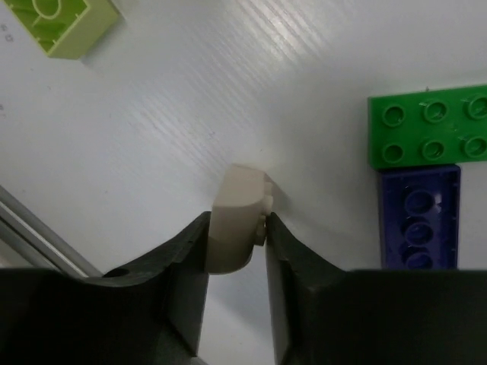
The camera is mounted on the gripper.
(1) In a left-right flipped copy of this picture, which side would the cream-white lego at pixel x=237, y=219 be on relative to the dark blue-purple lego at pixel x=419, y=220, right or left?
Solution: right
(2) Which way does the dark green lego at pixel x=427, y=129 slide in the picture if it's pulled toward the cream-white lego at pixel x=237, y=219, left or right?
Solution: left
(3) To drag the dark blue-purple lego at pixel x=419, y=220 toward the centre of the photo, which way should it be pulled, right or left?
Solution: left
